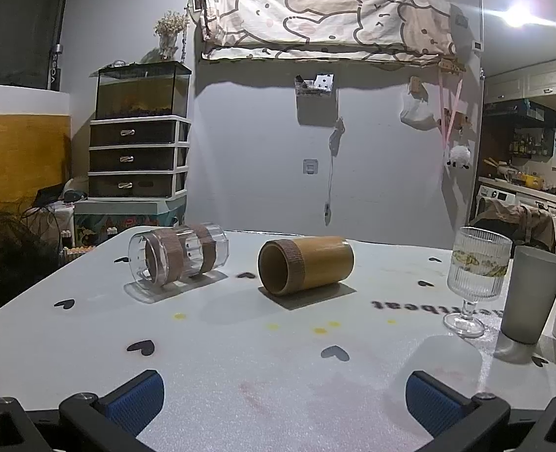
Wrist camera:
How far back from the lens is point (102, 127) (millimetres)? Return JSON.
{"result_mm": 1153}
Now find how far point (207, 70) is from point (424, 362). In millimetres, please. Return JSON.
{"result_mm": 1295}
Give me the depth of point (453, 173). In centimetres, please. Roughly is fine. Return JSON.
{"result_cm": 133}
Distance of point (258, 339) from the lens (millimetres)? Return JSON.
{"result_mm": 365}
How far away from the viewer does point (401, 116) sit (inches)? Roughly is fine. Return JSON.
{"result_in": 51}
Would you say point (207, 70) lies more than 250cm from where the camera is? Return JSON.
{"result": false}
